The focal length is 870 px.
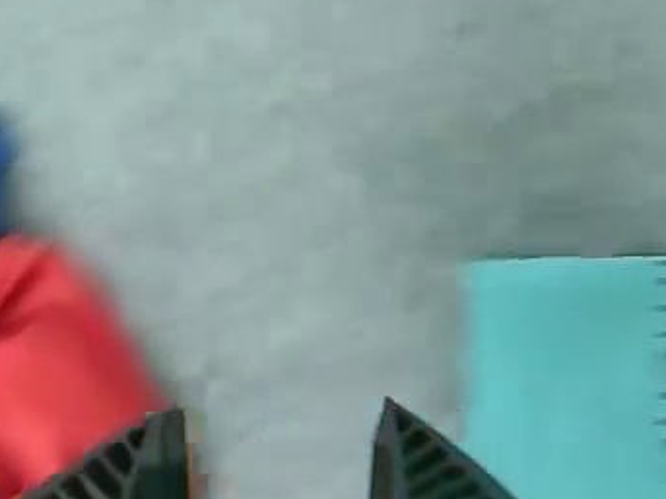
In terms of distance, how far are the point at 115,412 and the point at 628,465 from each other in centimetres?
16.5

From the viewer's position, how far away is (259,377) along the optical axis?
300 mm

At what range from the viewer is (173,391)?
0.30 m

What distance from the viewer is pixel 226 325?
30.3cm

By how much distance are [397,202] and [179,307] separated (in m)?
0.09

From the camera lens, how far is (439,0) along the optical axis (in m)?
0.33

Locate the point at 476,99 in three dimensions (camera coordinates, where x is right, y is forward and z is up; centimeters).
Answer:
(5.0, 31.9, 5.2)

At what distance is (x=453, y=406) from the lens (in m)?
0.30

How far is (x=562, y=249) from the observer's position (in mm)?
308

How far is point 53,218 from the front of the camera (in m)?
0.31

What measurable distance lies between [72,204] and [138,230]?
2.7 cm

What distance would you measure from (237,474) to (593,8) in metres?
0.20

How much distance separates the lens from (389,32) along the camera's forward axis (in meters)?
0.32

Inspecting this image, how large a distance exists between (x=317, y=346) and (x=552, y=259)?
0.08 meters

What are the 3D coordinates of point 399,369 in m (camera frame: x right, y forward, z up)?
(0.022, 0.300, -0.041)

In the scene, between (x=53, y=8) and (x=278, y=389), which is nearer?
(x=278, y=389)

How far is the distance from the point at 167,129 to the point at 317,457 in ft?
0.42

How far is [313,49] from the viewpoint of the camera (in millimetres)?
323

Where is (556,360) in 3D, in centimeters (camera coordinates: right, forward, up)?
(7.3, 29.9, -3.7)

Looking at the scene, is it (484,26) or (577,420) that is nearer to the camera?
(577,420)
